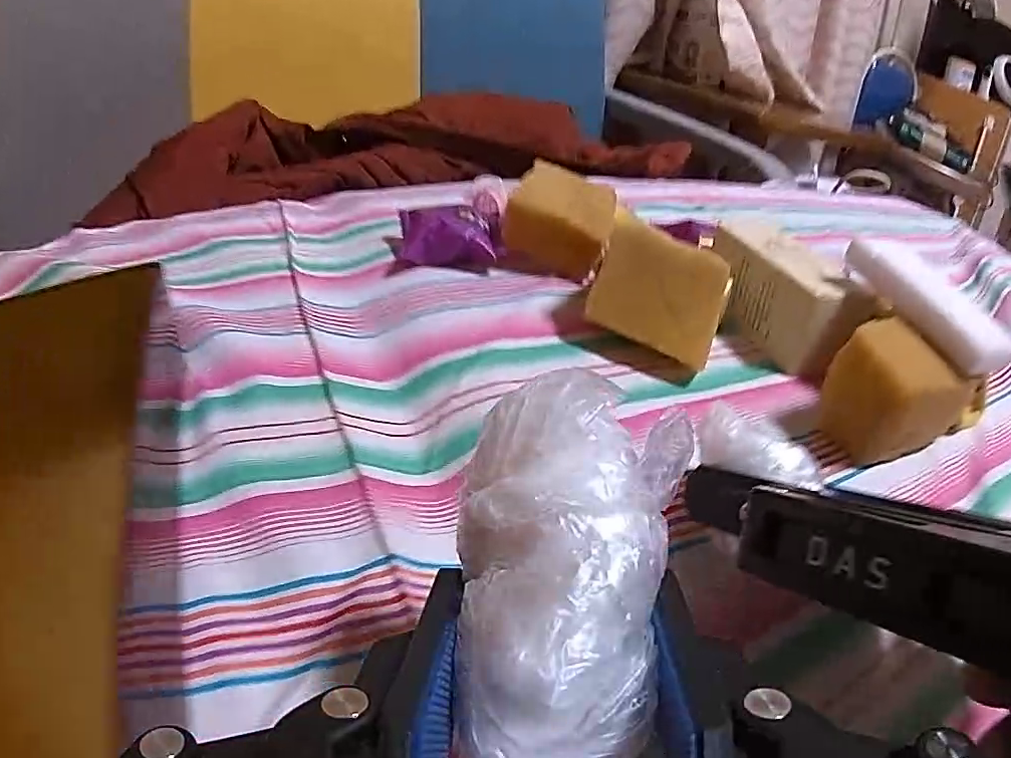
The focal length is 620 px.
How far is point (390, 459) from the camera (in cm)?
22.6
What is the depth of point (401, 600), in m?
0.173
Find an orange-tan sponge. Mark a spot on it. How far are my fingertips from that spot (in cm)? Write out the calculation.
Where the fingertips would meet: pixel (552, 582), depth ≈ 13.1 cm
Orange-tan sponge: pixel (659, 293), depth ≈ 28.1 cm
Forward = object depth − fingertip depth = 28.1 − 13.1 = 15.0 cm
Right of the fingertips ≈ 5.0 cm
Down from the fingertips ≈ -9.4 cm
Straight-line distance = √(forward² + right² + down²) = √(15.0² + 5.0² + (-9.4)²) = 18.4 cm
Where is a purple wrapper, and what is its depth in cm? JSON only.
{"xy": [447, 234], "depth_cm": 33.7}
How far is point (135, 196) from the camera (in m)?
0.462
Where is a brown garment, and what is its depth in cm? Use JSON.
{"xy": [235, 157], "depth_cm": 51.1}
